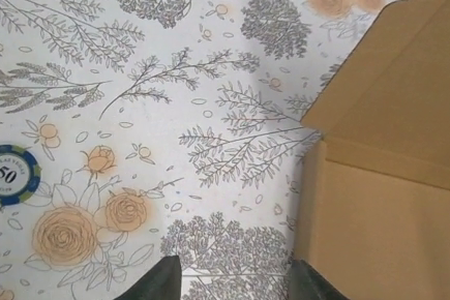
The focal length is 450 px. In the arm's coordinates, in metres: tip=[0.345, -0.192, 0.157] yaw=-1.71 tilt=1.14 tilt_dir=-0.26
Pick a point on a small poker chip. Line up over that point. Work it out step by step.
Small poker chip: pixel (5, 173)
Going straight down, the gripper lands at: (179, 296)
Error right in the picture ~ -0.113 m
Error up in the picture ~ 0.074 m
Picture right, in the arm's axes = (cos(yaw), sin(yaw)) = (cos(-1.71), sin(-1.71)) = (-0.139, -0.990)
Picture up, in the arm's axes = (-sin(yaw), cos(yaw)) = (0.990, -0.139)
Move = error right * picture right + error up * picture up = -0.113 * (-0.139, -0.990) + 0.074 * (0.990, -0.139) = (0.089, 0.102) m
Target = tip + move = (0.345, -0.192) + (0.089, 0.102) = (0.434, -0.090) m
Distance to move = sqrt(0.089**2 + 0.102**2) = 0.135 m
Lined up to begin with (within 0.02 m)? 0.135 >= 0.02, so no
